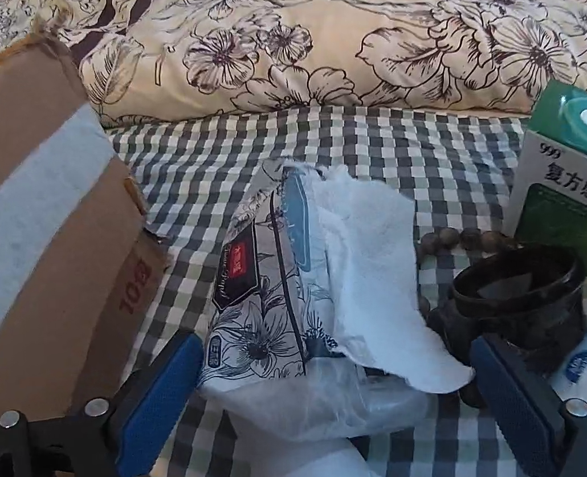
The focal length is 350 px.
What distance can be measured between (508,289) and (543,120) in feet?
0.271

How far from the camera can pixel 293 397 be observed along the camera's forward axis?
0.091 m

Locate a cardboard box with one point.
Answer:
(7, 246)

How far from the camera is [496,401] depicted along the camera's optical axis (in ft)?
0.258

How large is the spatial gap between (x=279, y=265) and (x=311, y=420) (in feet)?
0.168

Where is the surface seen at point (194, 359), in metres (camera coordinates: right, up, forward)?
(-0.033, -0.038, 0.106)

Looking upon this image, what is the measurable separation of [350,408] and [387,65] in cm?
24.8

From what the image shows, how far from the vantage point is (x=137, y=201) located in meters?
0.165

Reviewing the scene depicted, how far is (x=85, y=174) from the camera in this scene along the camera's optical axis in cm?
12.7

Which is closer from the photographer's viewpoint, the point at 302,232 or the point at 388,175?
the point at 302,232

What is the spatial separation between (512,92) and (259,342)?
0.898 ft

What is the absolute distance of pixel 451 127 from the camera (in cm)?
24.3

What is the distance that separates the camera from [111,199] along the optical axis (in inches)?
5.71

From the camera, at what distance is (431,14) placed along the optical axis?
23.0cm

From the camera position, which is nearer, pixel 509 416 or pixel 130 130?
pixel 509 416

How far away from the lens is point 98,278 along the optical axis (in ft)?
0.449

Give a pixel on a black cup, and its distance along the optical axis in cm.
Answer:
[521,297], 10.6 cm

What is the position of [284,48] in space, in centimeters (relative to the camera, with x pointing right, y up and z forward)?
(-1.1, 15.6, 25.9)

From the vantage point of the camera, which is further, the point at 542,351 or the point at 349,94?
the point at 349,94
